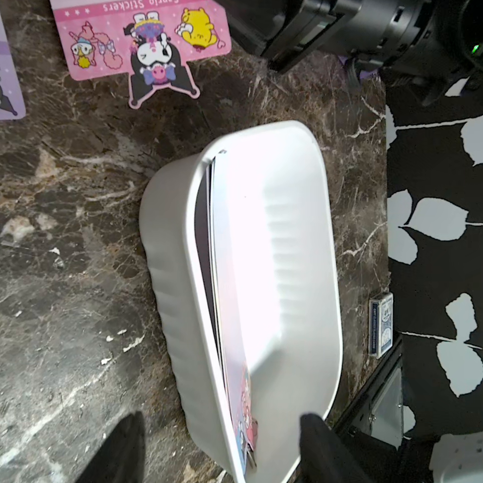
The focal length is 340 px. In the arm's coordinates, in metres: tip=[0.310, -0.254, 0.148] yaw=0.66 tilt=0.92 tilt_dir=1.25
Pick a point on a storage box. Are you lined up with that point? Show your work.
Storage box: at (173, 277)
Going straight down, the gripper lands at: (35, 334)
Offset right in the picture ≈ 0.062 m
Offset up in the picture ≈ 0.026 m
Picture right, in the arm's axes = (cos(yaw), sin(yaw)) = (cos(0.66), sin(0.66)) = (0.790, 0.613)
Picture up, in the arm's axes = (-sin(yaw), cos(yaw)) = (-0.613, 0.790)
Move = offset right * picture right + offset up * picture up = 0.062 * (0.790, 0.613) + 0.026 * (-0.613, 0.790) = (0.033, 0.059) m
Target = tip + move = (0.310, -0.254) + (0.033, 0.059) = (0.343, -0.195) m
Length of the move = sqrt(0.033^2 + 0.059^2) = 0.068 m
Lined up (within 0.02 m)? 0.068 >= 0.02, so no
